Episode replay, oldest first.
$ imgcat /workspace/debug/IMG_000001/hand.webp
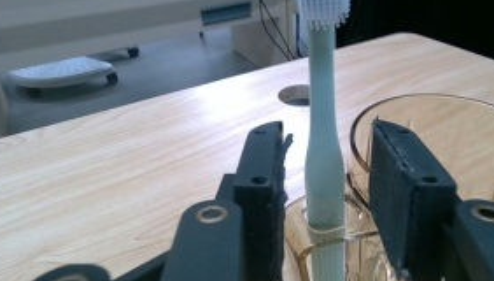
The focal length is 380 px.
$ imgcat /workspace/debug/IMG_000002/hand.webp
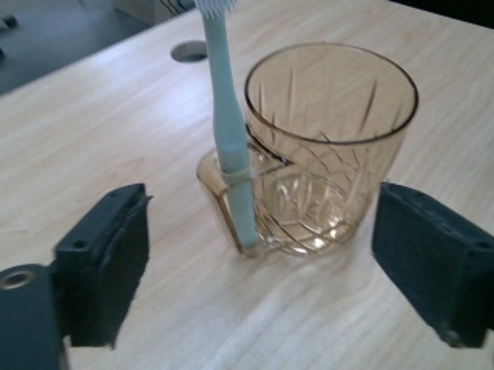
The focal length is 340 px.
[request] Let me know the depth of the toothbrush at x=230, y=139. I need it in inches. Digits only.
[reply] 5.6
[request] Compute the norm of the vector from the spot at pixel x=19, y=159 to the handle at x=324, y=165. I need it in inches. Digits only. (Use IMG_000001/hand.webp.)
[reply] 12.2
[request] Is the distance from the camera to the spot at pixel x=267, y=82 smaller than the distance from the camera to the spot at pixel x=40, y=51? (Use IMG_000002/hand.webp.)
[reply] Yep
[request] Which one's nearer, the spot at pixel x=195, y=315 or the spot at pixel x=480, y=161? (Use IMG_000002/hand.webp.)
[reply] spot at pixel x=195, y=315
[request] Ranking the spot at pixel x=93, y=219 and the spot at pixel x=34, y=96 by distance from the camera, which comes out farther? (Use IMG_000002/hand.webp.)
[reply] spot at pixel x=34, y=96
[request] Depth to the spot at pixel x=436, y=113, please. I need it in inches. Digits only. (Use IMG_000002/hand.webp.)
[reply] 11.7
